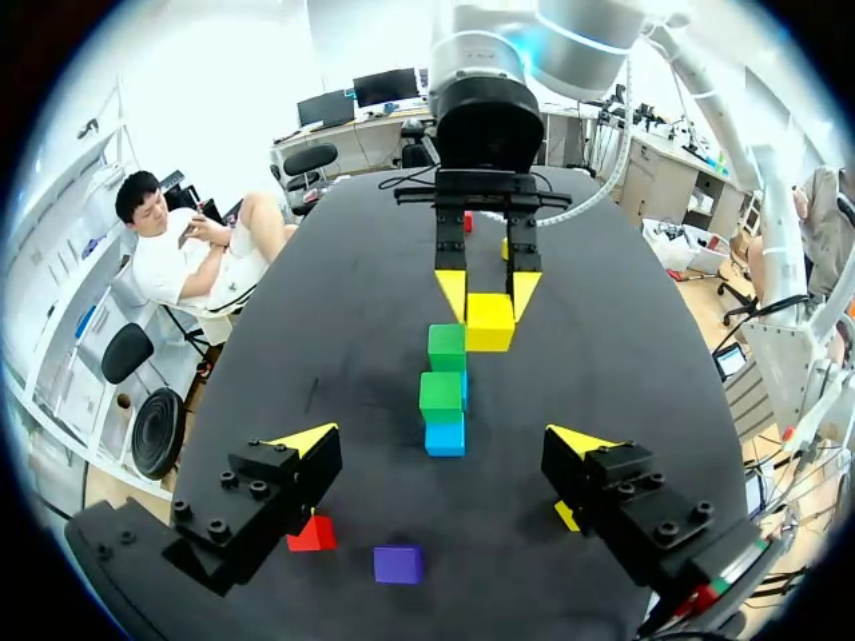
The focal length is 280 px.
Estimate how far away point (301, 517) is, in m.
0.064
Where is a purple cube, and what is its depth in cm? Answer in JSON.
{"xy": [396, 564], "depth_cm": 14.4}
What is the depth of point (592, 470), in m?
0.063
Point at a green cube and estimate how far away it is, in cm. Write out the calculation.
Pixel: (441, 394)
Edges: (420, 398), (461, 398)
Size in the image = 461 − 420 = 41 px
Actual size ≈ 3.0 cm
Depth = focal length × actual size ÷ size in the image = 280 × 3.0 ÷ 41 = 20.5 cm
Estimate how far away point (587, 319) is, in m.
0.304
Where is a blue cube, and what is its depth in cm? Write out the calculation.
Pixel: (444, 437)
Edges: (425, 434), (464, 434)
Size in the image = 464 − 425 = 39 px
Actual size ≈ 3.0 cm
Depth = focal length × actual size ÷ size in the image = 280 × 3.0 ÷ 39 = 21.5 cm
